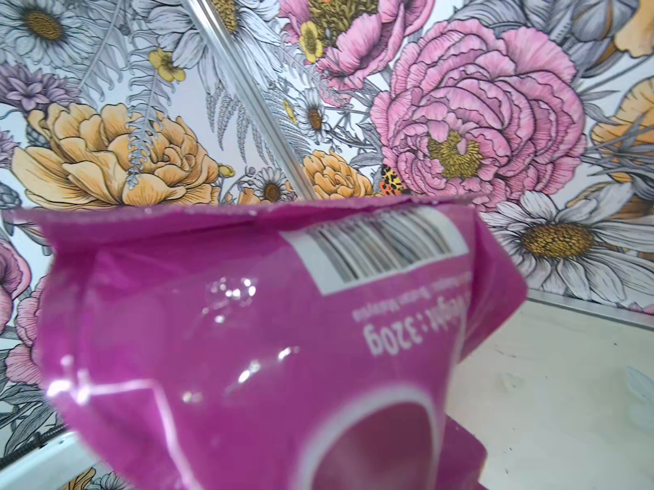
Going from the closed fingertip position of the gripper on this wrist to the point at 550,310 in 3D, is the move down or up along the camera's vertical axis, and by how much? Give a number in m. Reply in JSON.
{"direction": "down", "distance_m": 0.065}

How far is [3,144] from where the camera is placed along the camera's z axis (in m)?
0.488

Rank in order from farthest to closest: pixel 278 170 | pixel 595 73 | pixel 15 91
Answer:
pixel 278 170
pixel 15 91
pixel 595 73

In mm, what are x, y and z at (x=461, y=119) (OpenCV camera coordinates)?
(221, -193, 459)

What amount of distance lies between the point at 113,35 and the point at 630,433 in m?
1.073

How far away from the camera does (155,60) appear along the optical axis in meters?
0.614

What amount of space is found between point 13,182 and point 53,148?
0.273 feet

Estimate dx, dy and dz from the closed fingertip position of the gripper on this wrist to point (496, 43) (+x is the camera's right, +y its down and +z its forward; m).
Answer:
(0.222, -0.301, 0.278)

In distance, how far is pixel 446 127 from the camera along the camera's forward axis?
1.589 ft

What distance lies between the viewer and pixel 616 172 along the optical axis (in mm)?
369

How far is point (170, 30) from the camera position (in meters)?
0.626

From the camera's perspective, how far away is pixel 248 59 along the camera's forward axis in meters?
0.696

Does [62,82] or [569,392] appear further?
[62,82]

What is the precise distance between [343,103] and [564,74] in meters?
0.368

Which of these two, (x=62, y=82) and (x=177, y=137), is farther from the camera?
(x=177, y=137)

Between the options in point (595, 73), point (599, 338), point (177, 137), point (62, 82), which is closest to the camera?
point (595, 73)

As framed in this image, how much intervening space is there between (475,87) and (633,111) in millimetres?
181

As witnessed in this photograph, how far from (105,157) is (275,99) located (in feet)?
1.303

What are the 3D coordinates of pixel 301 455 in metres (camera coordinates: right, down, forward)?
(-0.005, 0.040, 0.054)

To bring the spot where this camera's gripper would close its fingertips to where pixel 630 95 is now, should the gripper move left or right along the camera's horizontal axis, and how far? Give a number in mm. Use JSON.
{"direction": "right", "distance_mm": 347}

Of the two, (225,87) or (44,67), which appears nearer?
(44,67)

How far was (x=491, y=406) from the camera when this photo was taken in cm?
45.8

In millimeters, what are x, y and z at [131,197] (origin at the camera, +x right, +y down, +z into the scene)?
(-430, -98, 614)

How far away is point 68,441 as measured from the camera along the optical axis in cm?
32.7

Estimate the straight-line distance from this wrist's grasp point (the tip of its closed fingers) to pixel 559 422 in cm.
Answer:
51.6

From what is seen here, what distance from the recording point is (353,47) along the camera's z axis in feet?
1.646

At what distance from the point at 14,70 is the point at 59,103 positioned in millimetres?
63
